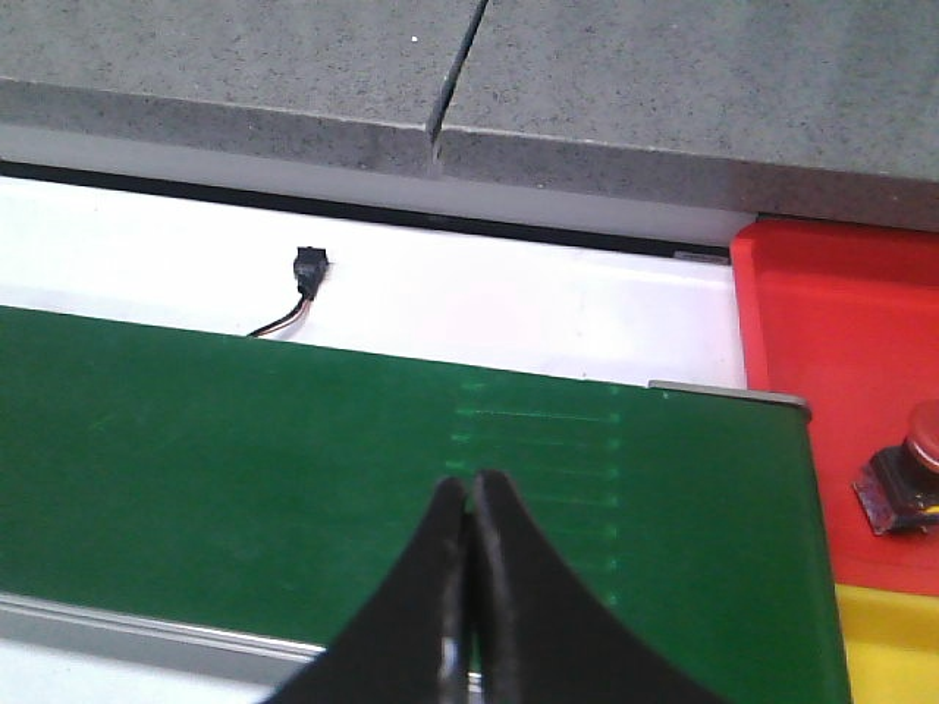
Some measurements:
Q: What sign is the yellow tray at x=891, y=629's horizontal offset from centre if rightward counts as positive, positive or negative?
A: Positive.
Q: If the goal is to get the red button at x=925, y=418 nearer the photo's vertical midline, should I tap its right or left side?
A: Right.
